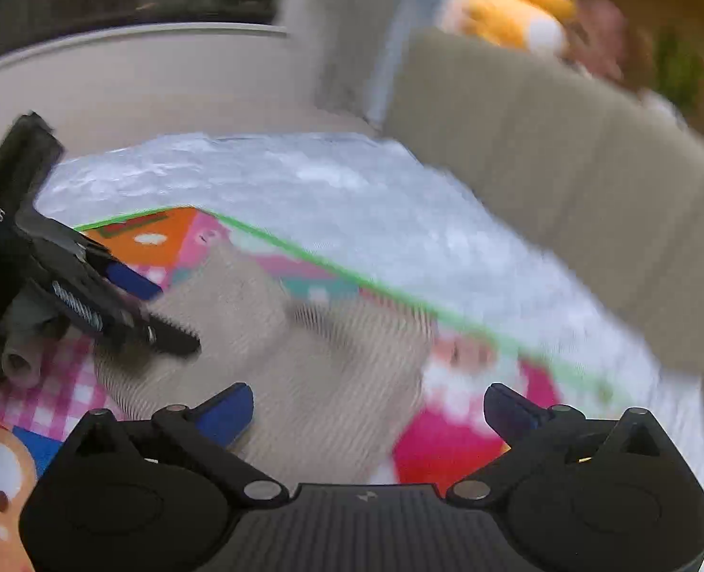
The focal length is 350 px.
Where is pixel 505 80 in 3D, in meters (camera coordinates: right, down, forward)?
(0.280, -0.389, 0.537)

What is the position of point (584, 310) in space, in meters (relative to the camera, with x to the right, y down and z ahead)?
(0.347, 0.032, 0.449)

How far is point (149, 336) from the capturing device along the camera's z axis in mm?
169

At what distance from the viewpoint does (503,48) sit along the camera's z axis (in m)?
0.542

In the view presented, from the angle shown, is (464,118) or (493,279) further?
(464,118)

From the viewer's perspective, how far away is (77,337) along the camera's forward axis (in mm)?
223

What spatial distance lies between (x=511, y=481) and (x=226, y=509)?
0.054m

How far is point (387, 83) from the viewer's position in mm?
1298

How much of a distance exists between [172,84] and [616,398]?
1.613m

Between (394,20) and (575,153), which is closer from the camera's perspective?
(575,153)

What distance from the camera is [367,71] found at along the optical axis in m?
1.359

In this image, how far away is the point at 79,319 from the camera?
13.6cm

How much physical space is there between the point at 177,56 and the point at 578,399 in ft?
5.165

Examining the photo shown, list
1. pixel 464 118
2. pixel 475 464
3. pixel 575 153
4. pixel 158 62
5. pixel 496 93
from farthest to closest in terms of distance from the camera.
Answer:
pixel 158 62 > pixel 464 118 > pixel 496 93 > pixel 575 153 > pixel 475 464

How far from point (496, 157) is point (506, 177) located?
0.147 feet

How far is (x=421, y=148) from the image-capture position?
0.739 m

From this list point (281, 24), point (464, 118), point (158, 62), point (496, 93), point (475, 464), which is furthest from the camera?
point (281, 24)

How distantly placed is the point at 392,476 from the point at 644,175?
20.54 inches

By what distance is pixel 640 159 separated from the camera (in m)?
0.370

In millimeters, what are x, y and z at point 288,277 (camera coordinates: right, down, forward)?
(-62, -9, 346)

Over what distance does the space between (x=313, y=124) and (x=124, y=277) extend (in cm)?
113.1

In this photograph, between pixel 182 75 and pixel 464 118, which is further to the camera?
pixel 182 75

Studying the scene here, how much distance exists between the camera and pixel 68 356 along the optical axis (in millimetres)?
207
